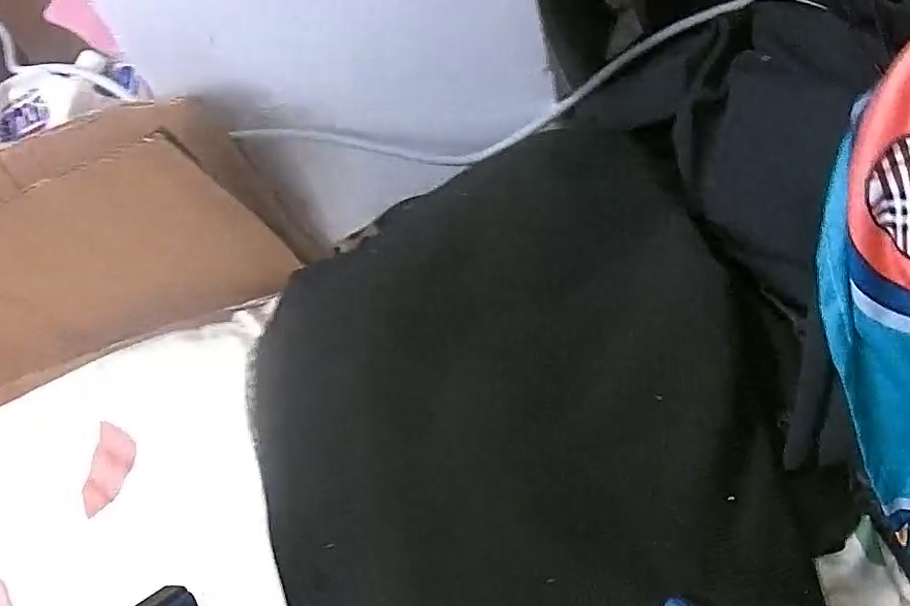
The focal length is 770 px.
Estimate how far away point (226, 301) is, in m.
0.569
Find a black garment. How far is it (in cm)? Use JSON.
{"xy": [511, 437], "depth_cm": 37.6}
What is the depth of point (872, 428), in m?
0.316
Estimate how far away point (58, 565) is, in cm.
52.8
